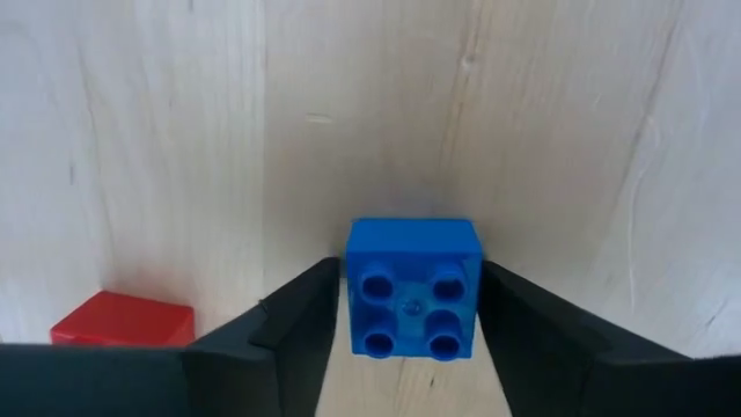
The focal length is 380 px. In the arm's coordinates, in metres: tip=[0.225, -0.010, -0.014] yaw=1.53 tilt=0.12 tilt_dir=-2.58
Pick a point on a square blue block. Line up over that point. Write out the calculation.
Square blue block: at (411, 291)
Spot straight below the gripper: (408, 277)
Gap right in the image: about 0.000 m
Gap up in the image: about 0.006 m, after correcting for the viewing angle (in raw pixels, the point is below the landing spot)
Image right, in the arm's axes = (cos(yaw), sin(yaw)) = (cos(1.53), sin(1.53)) = (0.041, 0.999)
Image up, in the arm's axes = (-sin(yaw), cos(yaw)) = (-0.999, 0.041)
Move = gap right * image right + gap up * image up = 0.000 * (0.041, 0.999) + 0.006 * (-0.999, 0.041) = (-0.006, 0.000) m
Target = tip + move = (0.225, -0.010) + (-0.006, 0.000) = (0.219, -0.010) m
Distance to move = sqrt((-0.006)^2 + 0.000^2) = 0.006 m
Lined up before moving (within 0.02 m)? 0.006 < 0.02, so yes
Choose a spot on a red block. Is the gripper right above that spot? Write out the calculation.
Red block: at (122, 319)
Spot straight below the gripper: (408, 277)
Gap right in the image: about -0.086 m
Gap up in the image: about -0.012 m
Image right, in the arm's axes = (cos(yaw), sin(yaw)) = (cos(1.53), sin(1.53)) = (0.041, 0.999)
Image up, in the arm's axes = (-sin(yaw), cos(yaw)) = (-0.999, 0.041)
Move = gap right * image right + gap up * image up = -0.086 * (0.041, 0.999) + (-0.012) * (-0.999, 0.041) = (0.008, -0.086) m
Target = tip + move = (0.225, -0.010) + (0.008, -0.086) = (0.233, -0.096) m
Distance to move = sqrt(0.008^2 + (-0.086)^2) = 0.086 m
Lined up (within 0.02 m)? 0.086 >= 0.02, so no
